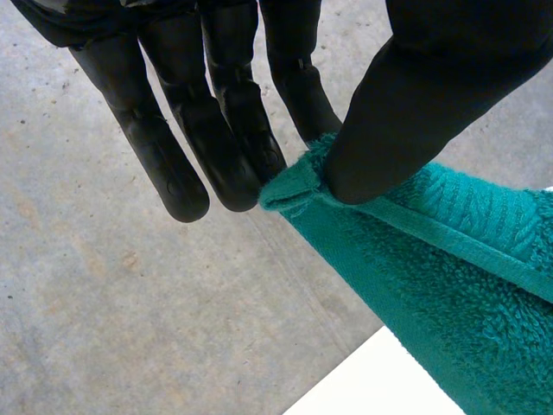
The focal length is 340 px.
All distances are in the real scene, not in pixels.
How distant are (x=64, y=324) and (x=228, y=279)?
300 millimetres

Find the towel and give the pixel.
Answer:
(449, 286)

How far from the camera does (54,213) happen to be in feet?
2.053

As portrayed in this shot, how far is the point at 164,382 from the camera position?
24.37 inches

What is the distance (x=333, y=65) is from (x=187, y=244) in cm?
53.6

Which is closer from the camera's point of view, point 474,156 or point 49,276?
point 49,276

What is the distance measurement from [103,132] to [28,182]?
0.530 ft

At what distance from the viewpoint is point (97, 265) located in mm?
627

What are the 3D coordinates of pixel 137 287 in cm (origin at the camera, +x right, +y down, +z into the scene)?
(-26.2, 14.5, 63.6)

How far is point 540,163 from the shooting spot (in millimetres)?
895

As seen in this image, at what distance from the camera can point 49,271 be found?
60.8 centimetres

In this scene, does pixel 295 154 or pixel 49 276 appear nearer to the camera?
pixel 49 276

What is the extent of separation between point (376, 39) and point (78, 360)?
955mm

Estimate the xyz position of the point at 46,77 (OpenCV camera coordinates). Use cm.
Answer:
(-45.5, -26.2, 66.1)

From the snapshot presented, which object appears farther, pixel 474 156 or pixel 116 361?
pixel 474 156

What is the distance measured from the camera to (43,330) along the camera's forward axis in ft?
1.941

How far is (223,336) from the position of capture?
654mm

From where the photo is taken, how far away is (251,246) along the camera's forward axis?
2.278ft
